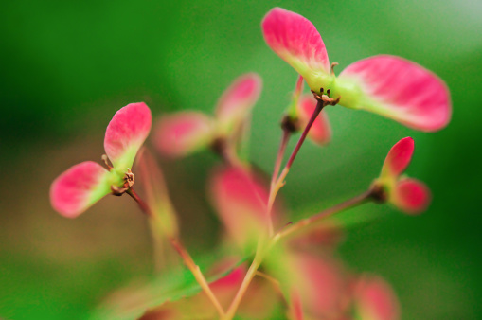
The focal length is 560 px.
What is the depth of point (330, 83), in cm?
7.9
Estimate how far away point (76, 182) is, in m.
0.074
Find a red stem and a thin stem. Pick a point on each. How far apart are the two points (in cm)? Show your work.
Red stem: pixel (305, 133), depth ≈ 7.9 cm
Thin stem: pixel (290, 162), depth ≈ 8.1 cm
Difference in the image plane ≈ 0.4 cm
Depth difference = 8.1 - 7.9 = 0.2 cm
Straight-line distance = √(difference in the image plane² + depth difference²) = √(0.4² + 0.2²) = 0.4 cm
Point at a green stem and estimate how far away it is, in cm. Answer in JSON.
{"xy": [326, 213], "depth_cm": 8.6}
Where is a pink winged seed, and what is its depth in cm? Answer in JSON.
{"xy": [402, 91], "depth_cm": 7.6}
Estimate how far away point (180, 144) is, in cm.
12.8
